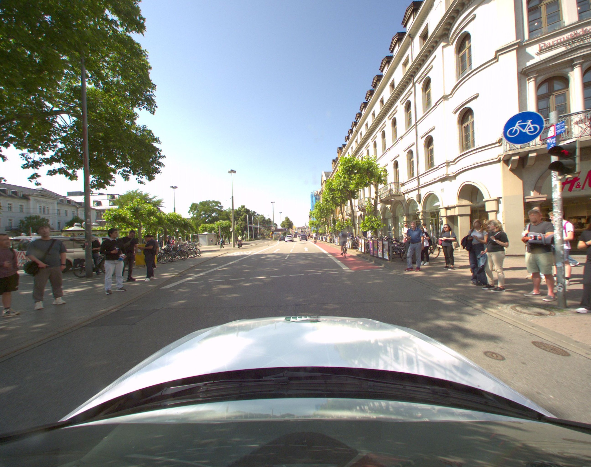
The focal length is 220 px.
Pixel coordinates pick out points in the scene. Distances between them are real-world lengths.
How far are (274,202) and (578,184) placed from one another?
6705 cm

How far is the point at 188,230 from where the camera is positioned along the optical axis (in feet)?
91.5

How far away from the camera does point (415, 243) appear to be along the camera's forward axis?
8.25 m

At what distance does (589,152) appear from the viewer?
8489 mm

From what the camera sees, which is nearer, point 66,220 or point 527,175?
point 527,175

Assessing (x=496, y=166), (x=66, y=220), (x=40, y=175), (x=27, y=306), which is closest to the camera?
(x=27, y=306)

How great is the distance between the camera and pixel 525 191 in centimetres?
966

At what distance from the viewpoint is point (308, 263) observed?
35.9ft

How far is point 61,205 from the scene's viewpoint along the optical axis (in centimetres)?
6688

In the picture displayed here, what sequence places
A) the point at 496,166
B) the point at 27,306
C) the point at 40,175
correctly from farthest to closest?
1. the point at 40,175
2. the point at 496,166
3. the point at 27,306

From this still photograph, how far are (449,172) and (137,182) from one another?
2062cm

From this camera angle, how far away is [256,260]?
13198 millimetres

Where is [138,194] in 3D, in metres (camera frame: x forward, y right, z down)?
(57.34, -41.73, -9.72)

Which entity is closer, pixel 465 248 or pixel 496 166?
pixel 465 248

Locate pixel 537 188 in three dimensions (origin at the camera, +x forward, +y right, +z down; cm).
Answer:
(934, 1003, -180)

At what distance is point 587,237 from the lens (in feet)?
12.0

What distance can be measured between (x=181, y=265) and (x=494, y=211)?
1608 cm

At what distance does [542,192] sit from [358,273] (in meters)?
11.2

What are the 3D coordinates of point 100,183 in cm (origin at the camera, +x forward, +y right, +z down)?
(1347, -1214, -295)

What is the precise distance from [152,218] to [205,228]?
29126mm

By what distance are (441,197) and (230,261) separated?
13.7 metres

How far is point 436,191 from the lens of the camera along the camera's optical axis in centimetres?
1419

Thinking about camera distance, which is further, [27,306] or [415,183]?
[415,183]
